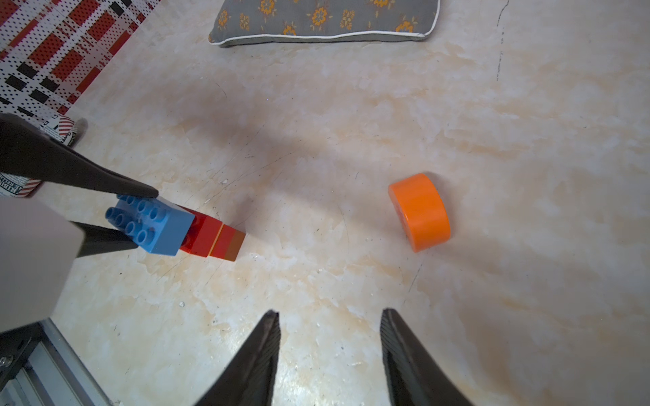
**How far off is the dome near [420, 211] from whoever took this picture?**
The camera is 19.1 centimeters from the dome near [420, 211].

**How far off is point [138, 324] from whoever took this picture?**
The camera is 26.6 centimeters from point [138, 324].

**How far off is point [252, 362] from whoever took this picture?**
The camera is 6.9 centimeters from point [252, 362].

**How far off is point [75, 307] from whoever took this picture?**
The camera is 30.1 centimeters from point [75, 307].

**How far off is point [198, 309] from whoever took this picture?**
The camera is 25.3 centimeters from point [198, 309].

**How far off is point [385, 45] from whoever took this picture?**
The camera is 31.5 centimeters from point [385, 45].

